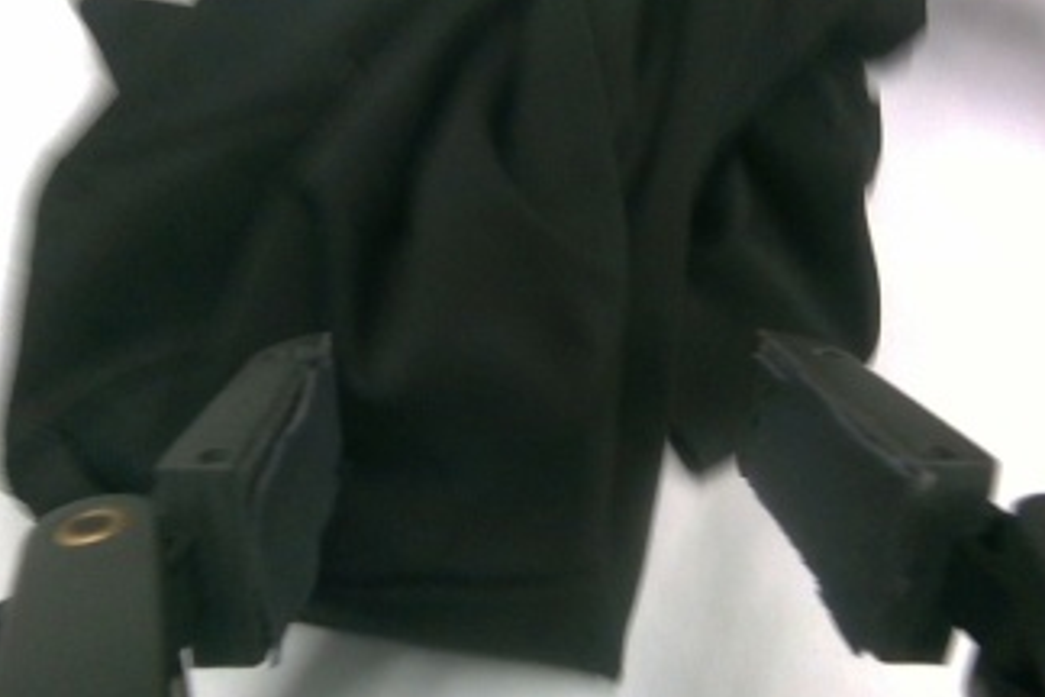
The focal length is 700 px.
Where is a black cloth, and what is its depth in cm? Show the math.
Pixel: (501, 162)
Endpoints: (42, 191), (876, 330)
Size in pixels = √((876 − 42)² + (330 − 191)²) = 846 px
True size ≈ 18.4 cm
Distance from the camera = focal length × true size ÷ size in pixels = 700 × 18.4 ÷ 846 = 15.2 cm
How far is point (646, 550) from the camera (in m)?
0.13
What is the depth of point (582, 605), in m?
0.11
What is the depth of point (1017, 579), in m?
0.06
